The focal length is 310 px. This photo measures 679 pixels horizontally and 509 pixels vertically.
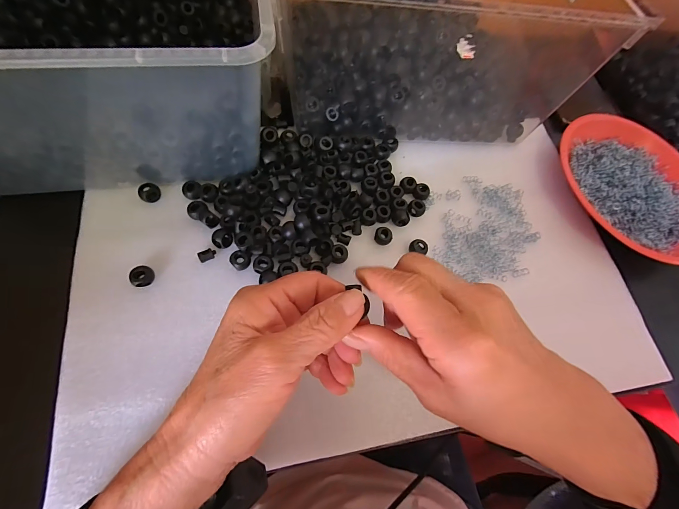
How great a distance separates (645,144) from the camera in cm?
46.1

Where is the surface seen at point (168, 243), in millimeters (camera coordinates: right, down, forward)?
(-170, -11, 307)

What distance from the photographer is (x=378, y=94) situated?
0.335 meters

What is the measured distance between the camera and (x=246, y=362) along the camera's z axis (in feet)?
0.479

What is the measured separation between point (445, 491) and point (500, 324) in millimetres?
418

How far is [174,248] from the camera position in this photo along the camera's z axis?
30.5 cm

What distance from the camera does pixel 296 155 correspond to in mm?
331

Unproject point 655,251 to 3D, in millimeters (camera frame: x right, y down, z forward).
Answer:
(376, -4, 367)

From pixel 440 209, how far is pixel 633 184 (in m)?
0.275

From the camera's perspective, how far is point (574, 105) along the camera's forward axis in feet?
1.953

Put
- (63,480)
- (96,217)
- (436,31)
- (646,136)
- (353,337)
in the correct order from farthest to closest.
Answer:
(646,136)
(436,31)
(96,217)
(63,480)
(353,337)

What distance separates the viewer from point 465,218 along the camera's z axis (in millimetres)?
358

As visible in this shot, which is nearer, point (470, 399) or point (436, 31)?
point (470, 399)

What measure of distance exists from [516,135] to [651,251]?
0.212 meters

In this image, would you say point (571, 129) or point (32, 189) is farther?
point (571, 129)

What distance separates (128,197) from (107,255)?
0.213ft

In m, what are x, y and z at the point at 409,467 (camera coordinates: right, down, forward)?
(0.105, 0.319, 0.461)

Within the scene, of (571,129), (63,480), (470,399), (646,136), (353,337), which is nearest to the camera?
(470,399)

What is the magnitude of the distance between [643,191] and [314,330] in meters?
0.493

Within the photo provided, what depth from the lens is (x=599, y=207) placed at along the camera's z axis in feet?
1.273

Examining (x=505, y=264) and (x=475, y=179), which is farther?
(x=475, y=179)

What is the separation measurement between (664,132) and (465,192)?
0.413 m

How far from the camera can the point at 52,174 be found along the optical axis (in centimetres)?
30.9
